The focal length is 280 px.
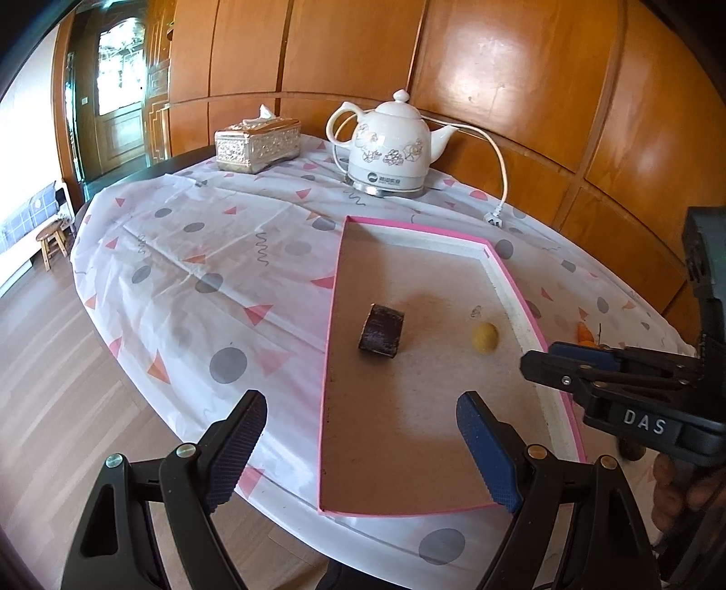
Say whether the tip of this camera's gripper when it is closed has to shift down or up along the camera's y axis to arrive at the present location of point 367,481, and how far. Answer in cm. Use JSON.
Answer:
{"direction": "down", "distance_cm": 6.6}

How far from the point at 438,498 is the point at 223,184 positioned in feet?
1.807

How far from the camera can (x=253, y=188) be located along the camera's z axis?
16.63 inches

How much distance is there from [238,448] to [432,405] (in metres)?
0.146

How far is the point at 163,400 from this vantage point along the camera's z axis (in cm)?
18.7

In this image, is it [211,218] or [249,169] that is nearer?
[211,218]

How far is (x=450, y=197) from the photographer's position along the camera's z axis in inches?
20.01

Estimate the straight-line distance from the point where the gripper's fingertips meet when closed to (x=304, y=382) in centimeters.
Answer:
7.6

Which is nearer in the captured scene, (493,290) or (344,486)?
(344,486)

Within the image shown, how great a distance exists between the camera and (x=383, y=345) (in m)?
0.198

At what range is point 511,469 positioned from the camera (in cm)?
6.4

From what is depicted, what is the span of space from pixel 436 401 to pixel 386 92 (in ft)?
2.033

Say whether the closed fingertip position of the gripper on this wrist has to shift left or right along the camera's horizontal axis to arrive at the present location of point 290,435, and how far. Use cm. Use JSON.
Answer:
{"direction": "left", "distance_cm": 4.6}

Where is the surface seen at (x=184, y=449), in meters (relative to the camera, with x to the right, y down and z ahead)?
(-0.055, 0.041, 0.067)

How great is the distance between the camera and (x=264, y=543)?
0.509 m

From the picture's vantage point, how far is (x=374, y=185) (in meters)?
0.451

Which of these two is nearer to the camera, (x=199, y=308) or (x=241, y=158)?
(x=199, y=308)

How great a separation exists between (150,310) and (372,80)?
24.47 inches

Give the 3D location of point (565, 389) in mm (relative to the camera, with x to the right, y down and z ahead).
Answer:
(112, 40, 119)

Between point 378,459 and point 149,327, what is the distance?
0.758ft

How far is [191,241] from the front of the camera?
29.9 cm

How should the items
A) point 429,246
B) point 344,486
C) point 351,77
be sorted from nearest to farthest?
point 344,486, point 429,246, point 351,77

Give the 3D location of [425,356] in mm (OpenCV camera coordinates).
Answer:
(53, 33, 223)

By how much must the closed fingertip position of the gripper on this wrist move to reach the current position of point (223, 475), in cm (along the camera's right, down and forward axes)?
(-4.2, 1.4, -6.3)

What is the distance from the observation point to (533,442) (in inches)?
6.88

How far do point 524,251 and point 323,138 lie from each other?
556 millimetres

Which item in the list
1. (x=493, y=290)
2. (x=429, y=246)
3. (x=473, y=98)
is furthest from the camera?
(x=473, y=98)
